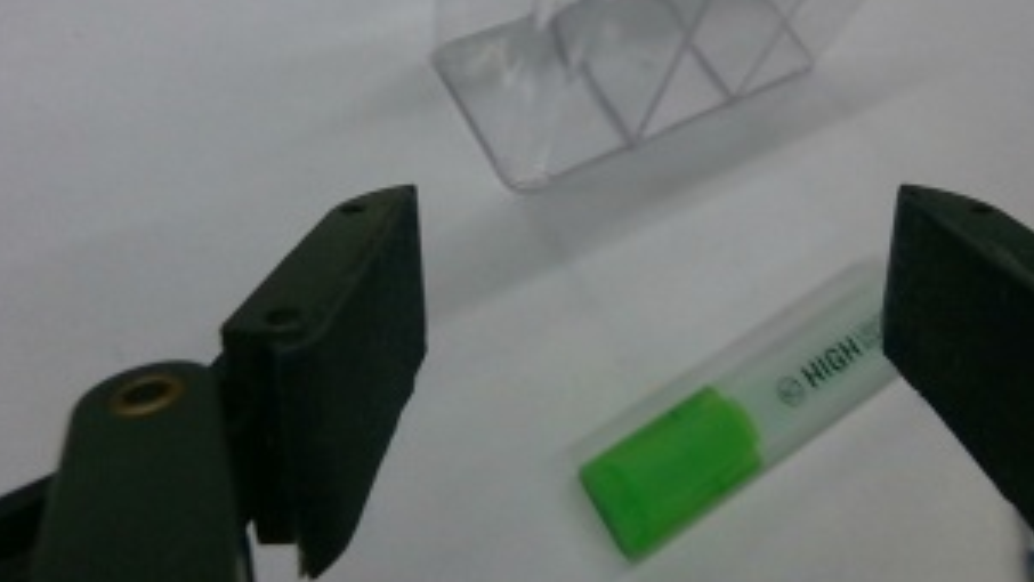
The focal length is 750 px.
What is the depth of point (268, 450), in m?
0.067
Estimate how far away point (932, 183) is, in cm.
25.4
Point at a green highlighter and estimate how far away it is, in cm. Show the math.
Pixel: (789, 381)
Edges: (721, 367), (783, 454)
Apparent span = √((783 - 721)² + (454 - 367)²) = 107 px
Actual span ≈ 2.6 cm
Depth = focal length · actual span / apparent span = 750 · 2.6 / 107 = 18.2 cm
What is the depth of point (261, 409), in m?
0.066
